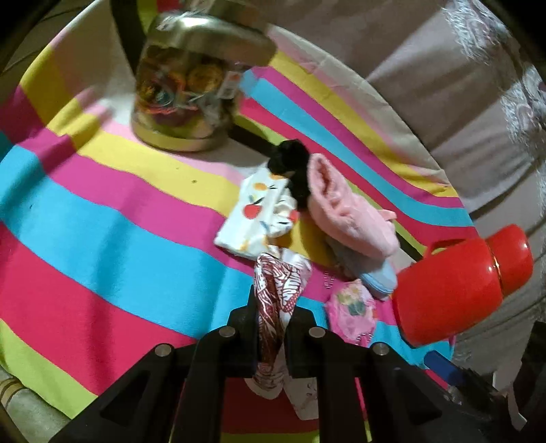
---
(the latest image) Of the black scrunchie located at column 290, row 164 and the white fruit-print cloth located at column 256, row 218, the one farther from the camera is the black scrunchie.
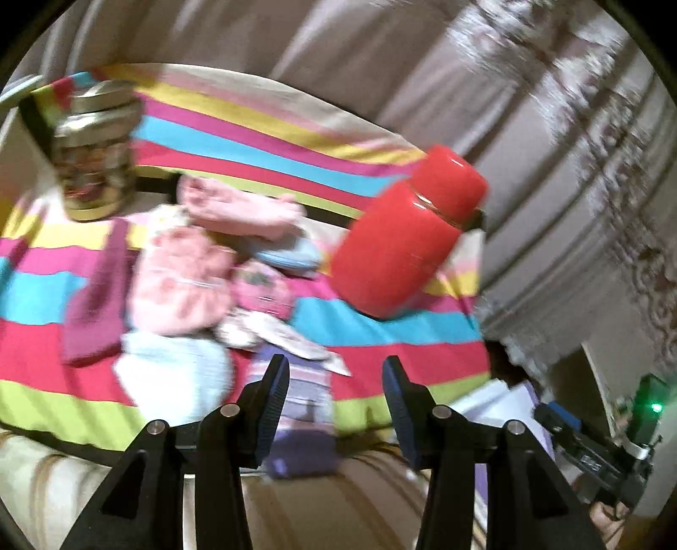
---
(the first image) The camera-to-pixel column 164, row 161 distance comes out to 0.182 meters.
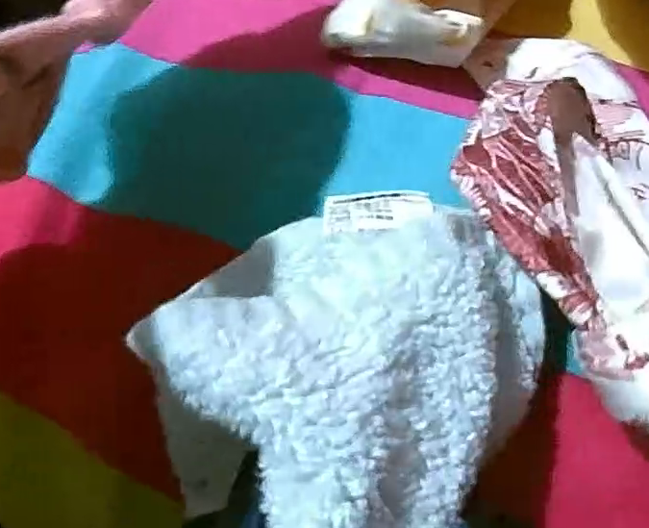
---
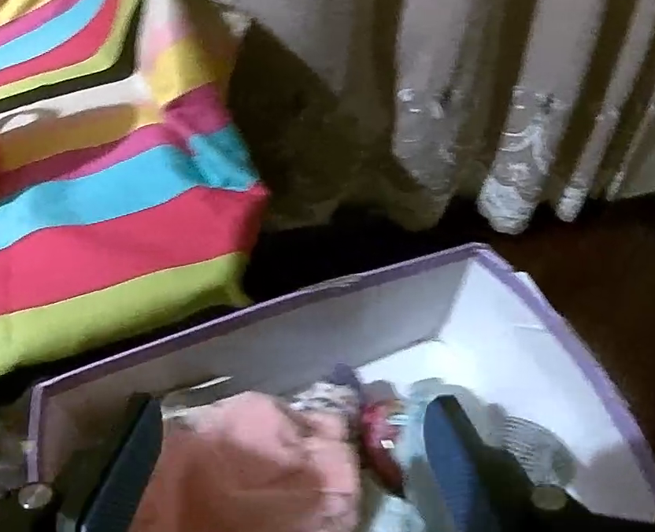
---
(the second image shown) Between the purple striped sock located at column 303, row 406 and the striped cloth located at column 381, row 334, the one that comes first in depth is the purple striped sock.
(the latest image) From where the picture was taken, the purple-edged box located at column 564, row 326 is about 0.276 meters away.
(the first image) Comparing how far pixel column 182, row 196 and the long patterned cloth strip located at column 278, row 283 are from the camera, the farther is pixel column 182, row 196.
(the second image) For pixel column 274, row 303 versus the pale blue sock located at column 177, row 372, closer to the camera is the pale blue sock located at column 177, row 372.
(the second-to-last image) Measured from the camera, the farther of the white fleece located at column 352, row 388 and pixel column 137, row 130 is pixel column 137, row 130.
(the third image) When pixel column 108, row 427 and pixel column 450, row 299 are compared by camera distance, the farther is pixel column 108, row 427.
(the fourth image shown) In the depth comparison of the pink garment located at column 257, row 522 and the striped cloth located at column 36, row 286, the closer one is the pink garment.
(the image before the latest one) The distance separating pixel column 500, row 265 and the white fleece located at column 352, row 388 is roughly 0.039 meters.
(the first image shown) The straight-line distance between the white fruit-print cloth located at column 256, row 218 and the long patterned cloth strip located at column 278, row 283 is 0.080 meters.
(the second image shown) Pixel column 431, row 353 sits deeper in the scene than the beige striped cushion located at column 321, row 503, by 0.228 meters.
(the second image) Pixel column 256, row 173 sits 0.455 meters from the camera.
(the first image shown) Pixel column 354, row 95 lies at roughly 0.375 meters from the camera.
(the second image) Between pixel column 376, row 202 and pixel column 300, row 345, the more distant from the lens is pixel column 376, row 202.
